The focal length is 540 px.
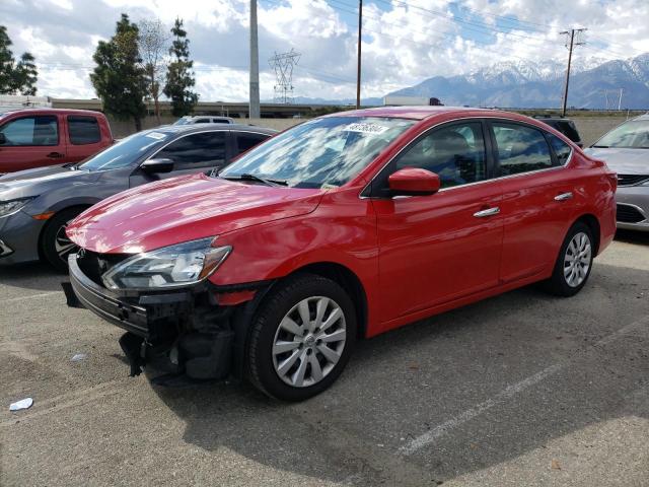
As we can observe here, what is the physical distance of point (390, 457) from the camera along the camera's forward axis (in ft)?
8.86

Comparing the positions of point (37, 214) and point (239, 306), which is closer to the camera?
point (239, 306)

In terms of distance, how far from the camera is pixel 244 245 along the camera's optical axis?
2.88 m

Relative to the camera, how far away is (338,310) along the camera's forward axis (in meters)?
3.25

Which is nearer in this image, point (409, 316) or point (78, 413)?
point (78, 413)

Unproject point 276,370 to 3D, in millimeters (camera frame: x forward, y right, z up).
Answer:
(3025, -268, -708)

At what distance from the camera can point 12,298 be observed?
504 cm

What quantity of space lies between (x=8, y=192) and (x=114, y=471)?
13.4ft

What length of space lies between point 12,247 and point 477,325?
4.52m

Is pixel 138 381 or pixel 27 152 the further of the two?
pixel 27 152

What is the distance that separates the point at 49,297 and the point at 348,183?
10.8 ft

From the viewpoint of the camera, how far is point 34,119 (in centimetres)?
859

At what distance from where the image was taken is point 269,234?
9.70 ft

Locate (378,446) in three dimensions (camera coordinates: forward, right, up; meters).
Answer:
(2.78, 0.28, -1.04)

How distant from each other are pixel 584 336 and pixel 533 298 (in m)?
0.90

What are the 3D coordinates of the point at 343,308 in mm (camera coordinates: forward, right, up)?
(3270, 113, -393)

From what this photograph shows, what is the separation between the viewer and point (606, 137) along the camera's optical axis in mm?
9195

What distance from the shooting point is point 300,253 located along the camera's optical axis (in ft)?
9.89

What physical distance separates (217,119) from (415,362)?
2119 centimetres

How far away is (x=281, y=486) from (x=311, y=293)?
1029 mm

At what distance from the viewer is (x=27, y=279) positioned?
18.6 ft

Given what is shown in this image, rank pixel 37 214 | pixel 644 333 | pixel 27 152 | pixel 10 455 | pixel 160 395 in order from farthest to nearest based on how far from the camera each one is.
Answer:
pixel 27 152 > pixel 37 214 > pixel 644 333 > pixel 160 395 > pixel 10 455

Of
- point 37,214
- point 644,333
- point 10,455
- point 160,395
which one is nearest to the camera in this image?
point 10,455
